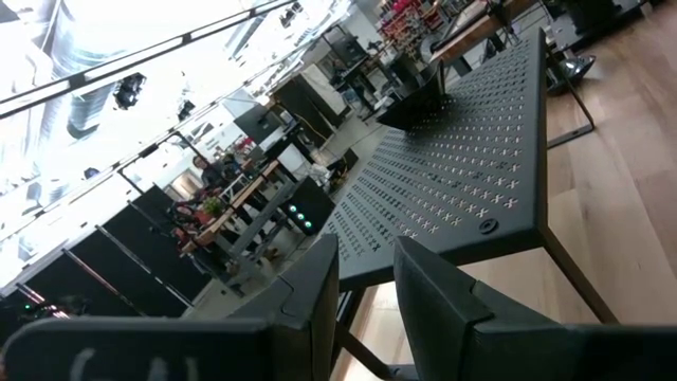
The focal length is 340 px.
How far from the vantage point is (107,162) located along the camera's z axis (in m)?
3.276

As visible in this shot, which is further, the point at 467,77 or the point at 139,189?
the point at 139,189

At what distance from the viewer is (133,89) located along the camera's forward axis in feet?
9.753

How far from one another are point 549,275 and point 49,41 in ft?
8.367

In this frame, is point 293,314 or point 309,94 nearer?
point 293,314

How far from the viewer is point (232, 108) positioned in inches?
136.07

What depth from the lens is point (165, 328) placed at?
0.113 feet

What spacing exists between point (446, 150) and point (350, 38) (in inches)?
134.00

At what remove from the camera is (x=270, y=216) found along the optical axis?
3.420 meters

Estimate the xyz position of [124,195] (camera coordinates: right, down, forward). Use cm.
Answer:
(-213.1, 1.0, 333.9)

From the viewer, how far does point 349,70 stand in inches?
127.56

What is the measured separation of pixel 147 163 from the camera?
10.904 ft

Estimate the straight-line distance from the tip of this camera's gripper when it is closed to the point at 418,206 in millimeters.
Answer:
150

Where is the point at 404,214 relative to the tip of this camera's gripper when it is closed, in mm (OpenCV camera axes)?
(38, -4, 150)

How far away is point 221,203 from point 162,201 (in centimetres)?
60.6

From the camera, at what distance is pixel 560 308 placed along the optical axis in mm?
266

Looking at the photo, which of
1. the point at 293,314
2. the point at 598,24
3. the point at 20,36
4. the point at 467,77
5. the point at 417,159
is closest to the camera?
the point at 293,314

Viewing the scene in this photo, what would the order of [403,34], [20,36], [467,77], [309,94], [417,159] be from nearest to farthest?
[417,159] → [467,77] → [20,36] → [403,34] → [309,94]

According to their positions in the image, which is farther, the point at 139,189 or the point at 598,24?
the point at 139,189

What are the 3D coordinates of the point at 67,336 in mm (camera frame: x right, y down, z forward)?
(-28, 14, 34)

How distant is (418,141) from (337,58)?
332.3cm

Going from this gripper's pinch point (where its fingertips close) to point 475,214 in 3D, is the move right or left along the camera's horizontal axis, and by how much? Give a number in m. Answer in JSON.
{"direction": "right", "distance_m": 0.066}

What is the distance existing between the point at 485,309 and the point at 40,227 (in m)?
4.175

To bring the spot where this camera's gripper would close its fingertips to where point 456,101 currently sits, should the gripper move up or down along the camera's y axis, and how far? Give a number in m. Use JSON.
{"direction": "up", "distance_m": 0.119}

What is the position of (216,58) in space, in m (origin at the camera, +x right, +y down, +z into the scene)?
(-1.237, -1.342, 3.377)

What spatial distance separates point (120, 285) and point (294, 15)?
126.94 inches

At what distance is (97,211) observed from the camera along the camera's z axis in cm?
327.8
